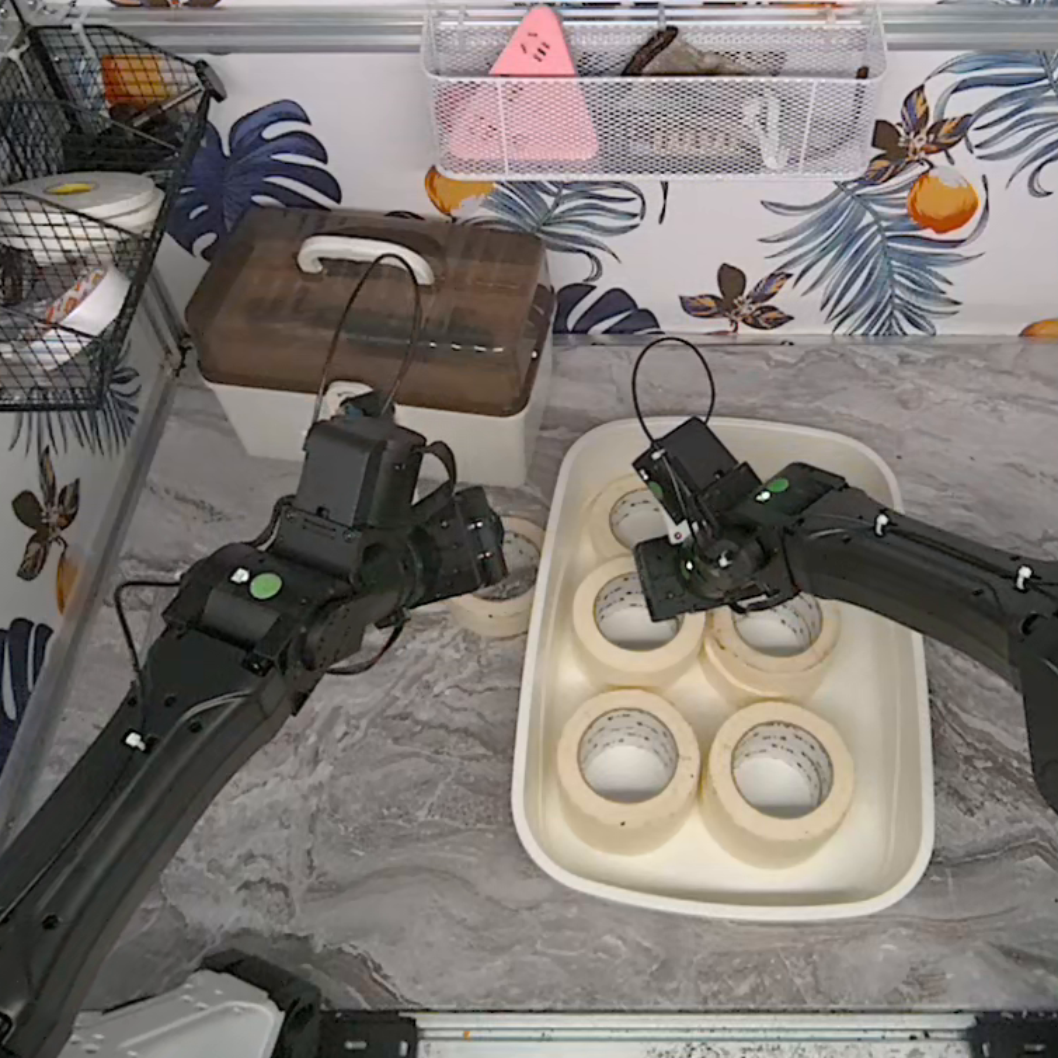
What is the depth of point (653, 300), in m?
1.223
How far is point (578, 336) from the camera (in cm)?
127.1
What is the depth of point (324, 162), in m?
1.084
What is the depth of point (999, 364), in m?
1.217
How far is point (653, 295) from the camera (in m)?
1.222
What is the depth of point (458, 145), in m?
0.918
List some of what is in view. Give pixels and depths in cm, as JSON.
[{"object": "black wire basket", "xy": [11, 267], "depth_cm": 95.8}, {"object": "pink triangular item", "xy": [532, 112], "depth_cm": 88.6}, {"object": "white item in basket", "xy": [86, 233], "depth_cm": 81.9}]
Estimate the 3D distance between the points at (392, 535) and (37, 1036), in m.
0.285
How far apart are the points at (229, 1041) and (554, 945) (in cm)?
28.2
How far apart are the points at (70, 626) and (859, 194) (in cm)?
92.4
